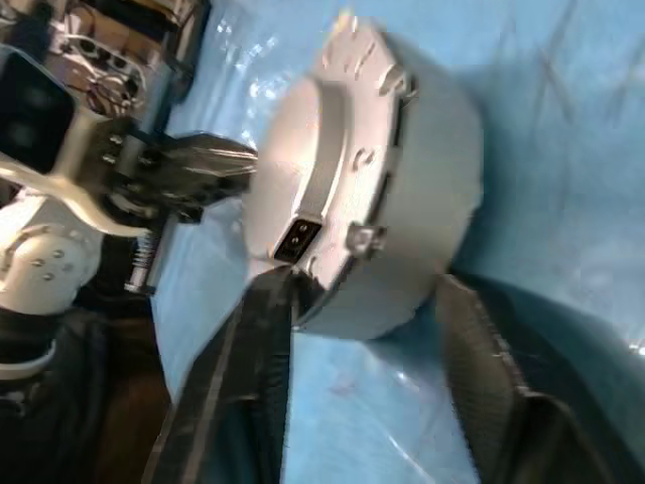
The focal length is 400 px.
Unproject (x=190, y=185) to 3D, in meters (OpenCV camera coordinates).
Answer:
(-0.055, -0.026, 0.168)

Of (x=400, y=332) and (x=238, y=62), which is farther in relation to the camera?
(x=238, y=62)

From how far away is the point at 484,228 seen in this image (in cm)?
9.7

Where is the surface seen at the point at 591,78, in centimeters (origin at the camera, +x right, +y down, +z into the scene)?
(6.2, -3.9, 9.0)

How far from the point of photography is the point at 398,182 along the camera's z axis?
8.4 centimetres

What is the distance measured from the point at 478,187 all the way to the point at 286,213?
0.156 ft

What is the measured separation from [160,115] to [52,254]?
12.7 centimetres

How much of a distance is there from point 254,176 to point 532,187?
8.9 centimetres

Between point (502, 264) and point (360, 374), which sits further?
point (360, 374)

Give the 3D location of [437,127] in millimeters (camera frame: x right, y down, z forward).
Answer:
(27, -27, 91)

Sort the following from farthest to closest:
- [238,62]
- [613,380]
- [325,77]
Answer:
[238,62]
[325,77]
[613,380]

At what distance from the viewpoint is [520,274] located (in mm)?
89

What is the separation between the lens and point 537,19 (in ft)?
0.34

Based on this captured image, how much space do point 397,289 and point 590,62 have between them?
0.07 meters

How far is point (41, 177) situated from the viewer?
179mm

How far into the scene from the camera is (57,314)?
281 mm

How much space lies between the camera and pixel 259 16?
376 millimetres

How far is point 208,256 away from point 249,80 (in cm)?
16.3

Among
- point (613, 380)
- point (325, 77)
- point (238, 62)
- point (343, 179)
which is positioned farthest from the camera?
point (238, 62)

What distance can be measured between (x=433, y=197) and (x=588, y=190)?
3.2 cm

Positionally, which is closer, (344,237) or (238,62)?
(344,237)

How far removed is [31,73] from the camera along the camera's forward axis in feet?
0.53

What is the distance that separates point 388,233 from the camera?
86mm
